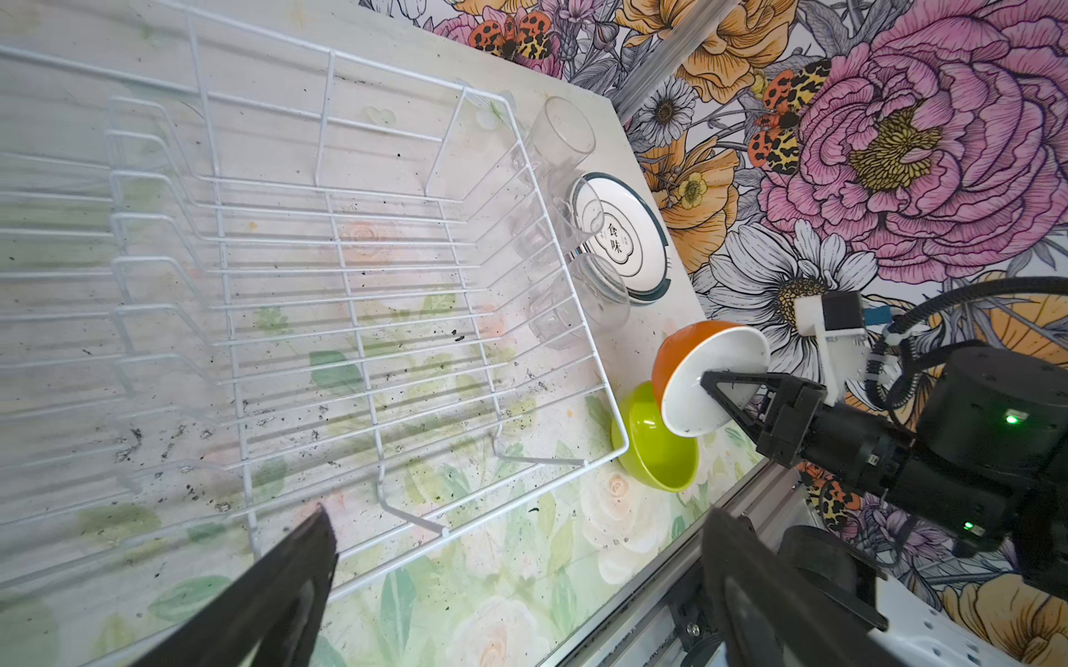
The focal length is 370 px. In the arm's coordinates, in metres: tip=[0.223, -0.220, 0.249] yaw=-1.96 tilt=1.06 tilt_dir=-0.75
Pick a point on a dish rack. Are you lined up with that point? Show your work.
Dish rack: pixel (272, 348)
Where the gripper would land if lowered straight down: (362, 539)
Error right in the image ≈ -0.074 m
Error up in the image ≈ 0.123 m
Image right, in the arm's axes = (cos(yaw), sin(yaw)) = (cos(-1.96), sin(-1.96)) = (-0.379, -0.925)
Image up, in the arm's axes = (-sin(yaw), cos(yaw)) = (0.925, -0.379)
Move = error right · image right + error up · image up = -0.074 · (-0.379, -0.925) + 0.123 · (0.925, -0.379) = (0.142, 0.022) m
Target = tip + move = (0.223, -0.220) + (0.142, 0.022) = (0.365, -0.198) m
Distance to move = √(0.142² + 0.022²) = 0.144 m
Lined up (within 0.02 m)? 0.144 ≥ 0.02, so no
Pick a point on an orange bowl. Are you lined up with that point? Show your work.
Orange bowl: pixel (706, 346)
Where the gripper would land if lowered straight down: (362, 539)
Error right in the image ≈ 0.259 m
Error up in the image ≈ 0.144 m
Image right, in the arm's axes = (cos(yaw), sin(yaw)) = (cos(-1.96), sin(-1.96)) = (-0.379, -0.925)
Image up, in the arm's axes = (-sin(yaw), cos(yaw)) = (0.925, -0.379)
Move = error right · image right + error up · image up = 0.259 · (-0.379, -0.925) + 0.144 · (0.925, -0.379) = (0.035, -0.294) m
Target = tip + move = (0.223, -0.220) + (0.035, -0.294) = (0.258, -0.514) m
Distance to move = √(0.035² + (-0.294)²) = 0.296 m
Lined up (within 0.02 m)? 0.296 ≥ 0.02, so no
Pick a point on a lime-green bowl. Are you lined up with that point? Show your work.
Lime-green bowl: pixel (662, 459)
Where the gripper would land if lowered straight down: (362, 539)
Error right in the image ≈ 0.334 m
Error up in the image ≈ 0.073 m
Image right, in the arm's axes = (cos(yaw), sin(yaw)) = (cos(-1.96), sin(-1.96)) = (-0.379, -0.925)
Image up, in the arm's axes = (-sin(yaw), cos(yaw)) = (0.925, -0.379)
Move = error right · image right + error up · image up = 0.334 · (-0.379, -0.925) + 0.073 · (0.925, -0.379) = (-0.059, -0.337) m
Target = tip + move = (0.223, -0.220) + (-0.059, -0.337) = (0.164, -0.557) m
Distance to move = √((-0.059)² + (-0.337)²) = 0.342 m
Lined up (within 0.02 m)? 0.342 ≥ 0.02, so no
